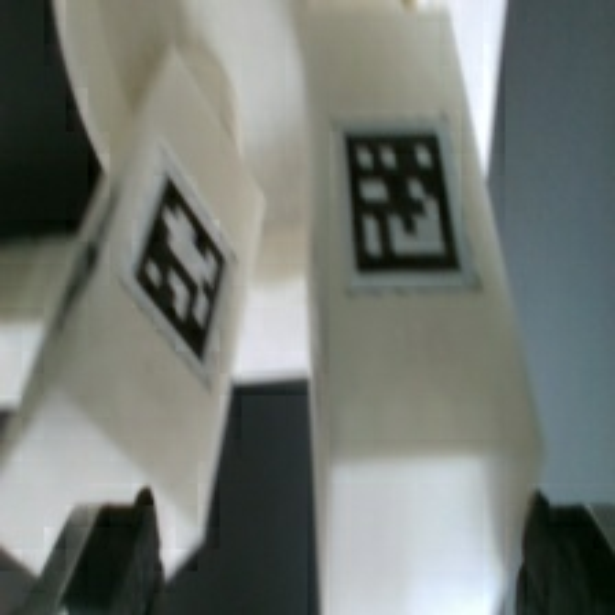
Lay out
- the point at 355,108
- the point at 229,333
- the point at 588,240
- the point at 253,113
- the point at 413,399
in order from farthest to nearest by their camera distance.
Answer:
the point at 588,240
the point at 253,113
the point at 229,333
the point at 355,108
the point at 413,399

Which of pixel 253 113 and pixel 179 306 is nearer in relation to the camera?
pixel 179 306

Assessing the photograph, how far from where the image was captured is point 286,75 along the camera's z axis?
0.486ft

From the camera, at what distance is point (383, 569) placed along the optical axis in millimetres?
80

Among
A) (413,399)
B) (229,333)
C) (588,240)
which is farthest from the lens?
(588,240)

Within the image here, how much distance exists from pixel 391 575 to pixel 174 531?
0.050m

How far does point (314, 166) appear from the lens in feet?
0.294

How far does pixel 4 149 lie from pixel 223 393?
11.5 cm

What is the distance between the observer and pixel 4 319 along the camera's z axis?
161 millimetres

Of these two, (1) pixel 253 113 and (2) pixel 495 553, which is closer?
(2) pixel 495 553

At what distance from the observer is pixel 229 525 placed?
25.8 centimetres

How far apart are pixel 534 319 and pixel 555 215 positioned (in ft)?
0.108

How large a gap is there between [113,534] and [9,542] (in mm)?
47

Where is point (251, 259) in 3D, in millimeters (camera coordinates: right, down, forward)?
(-19, -7, 132)

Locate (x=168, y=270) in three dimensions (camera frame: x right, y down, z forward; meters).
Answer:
(-0.035, -0.004, 0.107)

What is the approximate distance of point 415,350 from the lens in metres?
0.076

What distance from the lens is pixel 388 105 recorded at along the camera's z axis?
95 mm

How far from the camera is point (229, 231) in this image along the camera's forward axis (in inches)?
4.96

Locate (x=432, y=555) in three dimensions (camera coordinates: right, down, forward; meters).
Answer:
(0.022, 0.026, 0.079)

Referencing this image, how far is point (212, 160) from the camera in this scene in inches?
4.92

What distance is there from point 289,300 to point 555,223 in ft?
0.380

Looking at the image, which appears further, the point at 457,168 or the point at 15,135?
the point at 15,135

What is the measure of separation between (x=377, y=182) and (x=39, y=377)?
7.3cm
